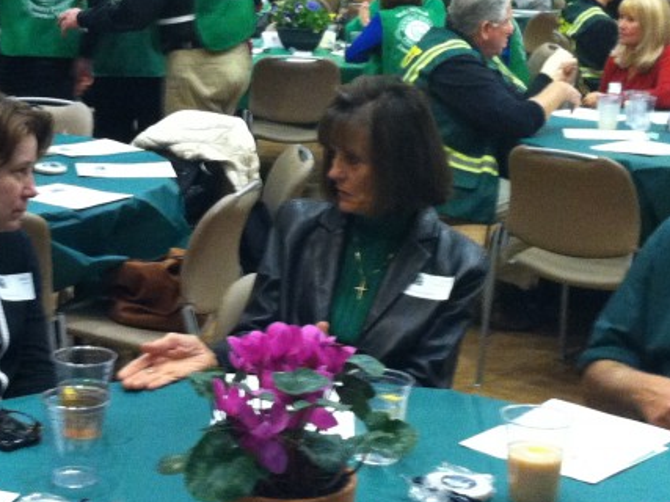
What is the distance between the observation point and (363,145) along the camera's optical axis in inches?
110

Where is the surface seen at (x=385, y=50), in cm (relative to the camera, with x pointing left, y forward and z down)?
(-23, 636, -91)

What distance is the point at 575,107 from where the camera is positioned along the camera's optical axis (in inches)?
248

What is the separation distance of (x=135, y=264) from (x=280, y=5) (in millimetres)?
4664

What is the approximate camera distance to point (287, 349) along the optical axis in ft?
5.52

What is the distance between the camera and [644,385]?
8.46 ft

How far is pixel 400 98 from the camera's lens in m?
2.85

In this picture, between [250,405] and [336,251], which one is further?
[336,251]

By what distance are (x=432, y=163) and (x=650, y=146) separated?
2.78 metres

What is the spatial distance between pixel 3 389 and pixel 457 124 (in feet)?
9.51

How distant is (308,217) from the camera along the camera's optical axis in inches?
113

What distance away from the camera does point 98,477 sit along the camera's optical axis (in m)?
2.06

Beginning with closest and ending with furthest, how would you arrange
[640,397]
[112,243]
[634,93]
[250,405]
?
[250,405]
[640,397]
[112,243]
[634,93]

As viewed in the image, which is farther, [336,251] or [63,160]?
[63,160]

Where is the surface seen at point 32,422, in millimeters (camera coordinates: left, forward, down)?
(487, 2236, 277)

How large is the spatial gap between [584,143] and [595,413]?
10.4 ft

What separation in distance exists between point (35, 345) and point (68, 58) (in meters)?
3.35

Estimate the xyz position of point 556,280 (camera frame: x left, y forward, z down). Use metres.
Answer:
(-0.74, 4.87, 0.09)

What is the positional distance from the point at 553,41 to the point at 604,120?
153 inches

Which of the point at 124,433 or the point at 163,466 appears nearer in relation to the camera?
the point at 163,466

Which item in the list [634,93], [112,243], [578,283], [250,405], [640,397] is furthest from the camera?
[634,93]

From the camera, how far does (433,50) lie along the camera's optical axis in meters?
5.23

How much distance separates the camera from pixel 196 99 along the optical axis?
19.5 feet
